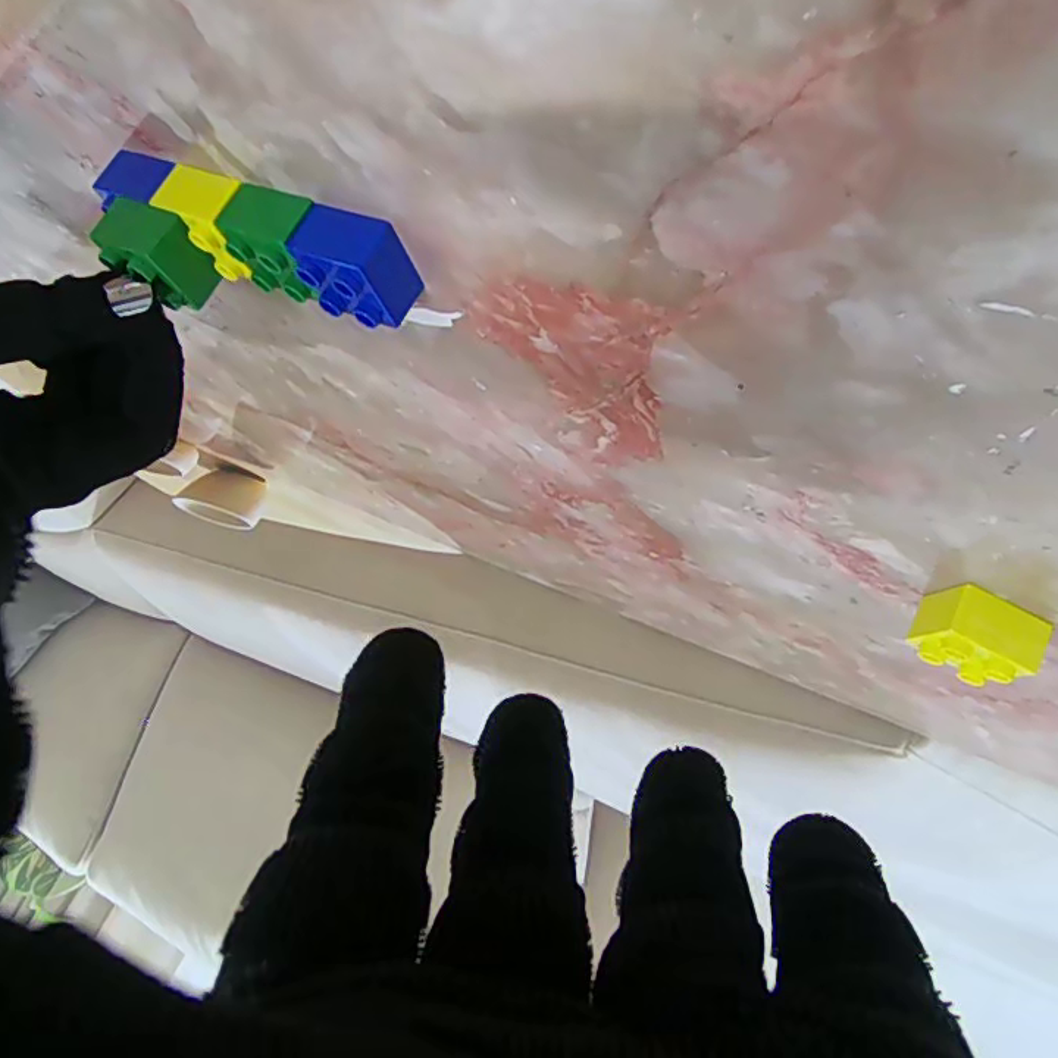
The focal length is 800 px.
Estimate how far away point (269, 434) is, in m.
0.565
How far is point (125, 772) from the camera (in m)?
0.705
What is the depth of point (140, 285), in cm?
27.5
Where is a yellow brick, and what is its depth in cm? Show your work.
Pixel: (974, 634)
Edges: (959, 676), (998, 598)
Apparent span = sqrt((998 - 959)^2 + (676 - 598)^2) = 87 px
Physical span: about 3.2 cm
Distance from the camera = focal length * physical span / apparent span = 800 * 3.2 / 87 = 29.4 cm
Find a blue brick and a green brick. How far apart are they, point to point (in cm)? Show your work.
Blue brick: pixel (347, 247), depth: about 24.8 cm
Green brick: pixel (138, 232), depth: about 28.4 cm
Difference in the image plane: about 8.2 cm
Depth difference = 28.4 - 24.8 = 3.6 cm
Total distance = sqrt(difference in the image plane^2 + depth difference^2) = sqrt(8.2^2 + 3.6^2) = 9.0 cm
